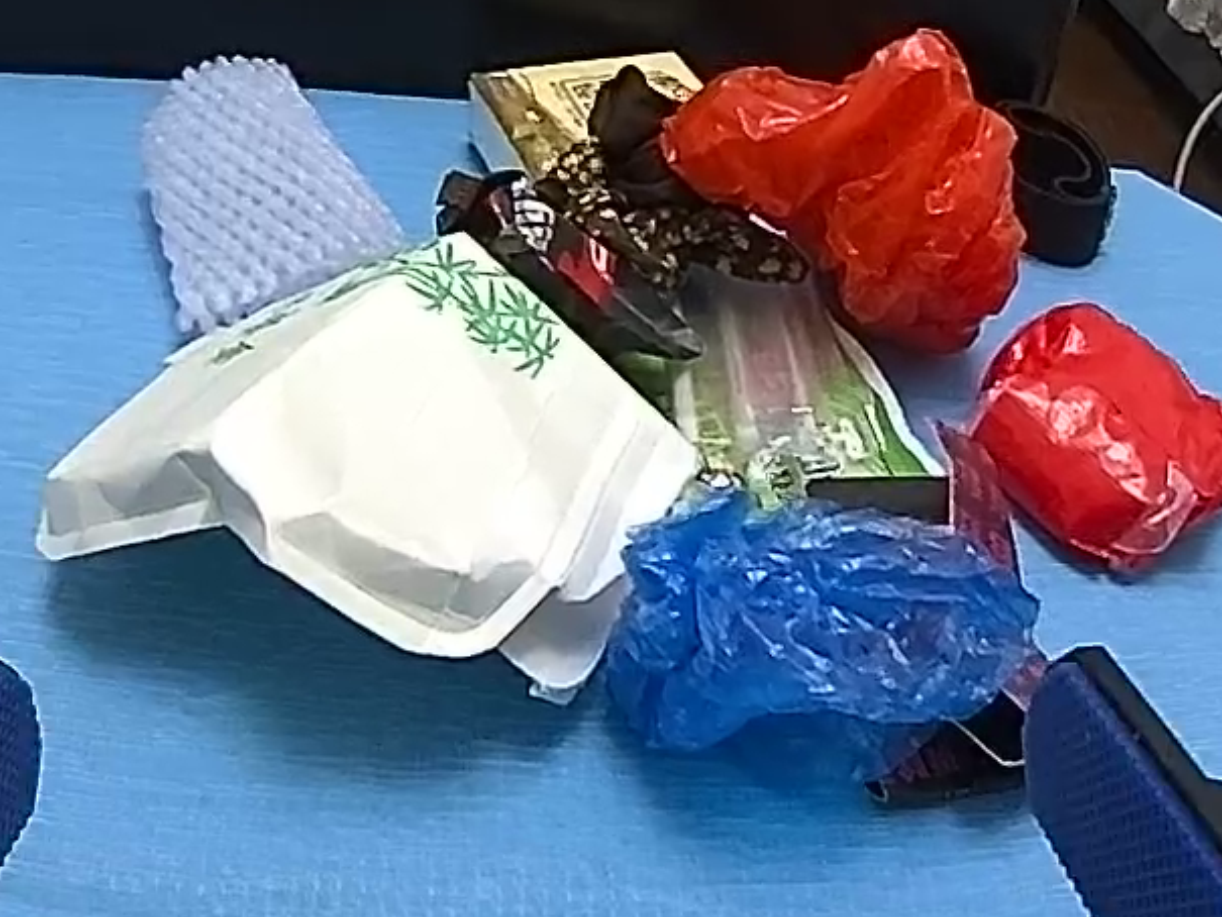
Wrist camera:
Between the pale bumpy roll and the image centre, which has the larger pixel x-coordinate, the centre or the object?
the centre
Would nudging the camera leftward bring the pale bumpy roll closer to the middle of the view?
yes
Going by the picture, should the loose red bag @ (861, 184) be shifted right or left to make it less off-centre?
left
